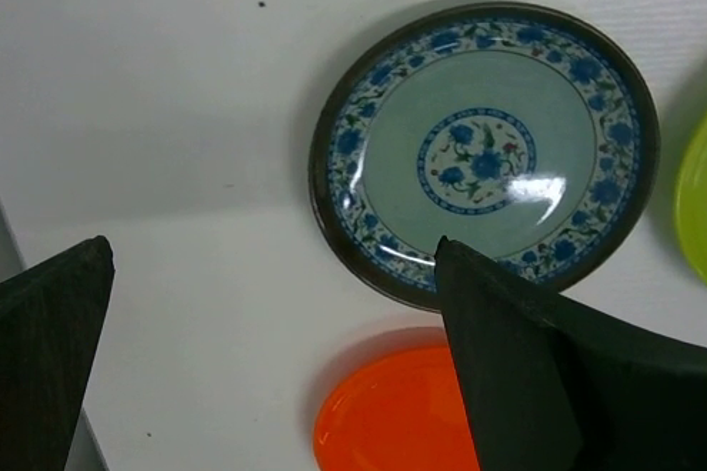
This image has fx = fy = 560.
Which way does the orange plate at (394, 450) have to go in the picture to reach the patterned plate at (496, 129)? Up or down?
up

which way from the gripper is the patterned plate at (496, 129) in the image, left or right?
right

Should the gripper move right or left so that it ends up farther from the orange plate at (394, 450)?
left

